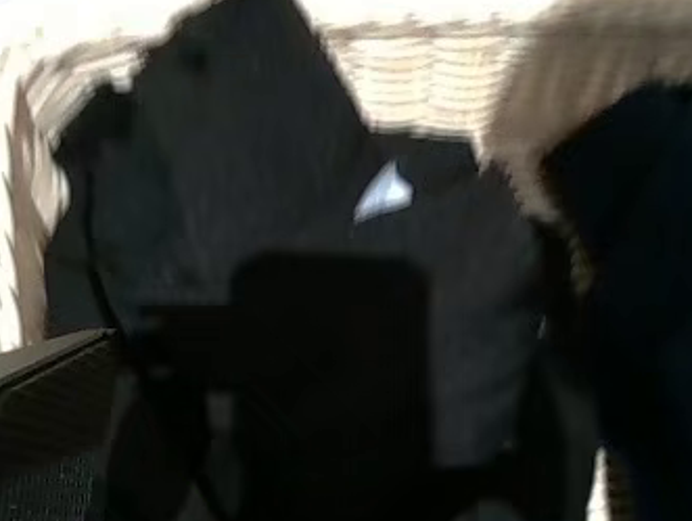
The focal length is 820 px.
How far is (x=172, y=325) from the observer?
22.1cm

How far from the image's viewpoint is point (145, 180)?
21.3cm

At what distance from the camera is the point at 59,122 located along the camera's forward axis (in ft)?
0.693

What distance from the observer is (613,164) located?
261mm

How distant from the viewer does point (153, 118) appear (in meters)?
0.212

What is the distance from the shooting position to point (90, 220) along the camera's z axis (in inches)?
8.38

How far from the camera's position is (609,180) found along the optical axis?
26.3 centimetres
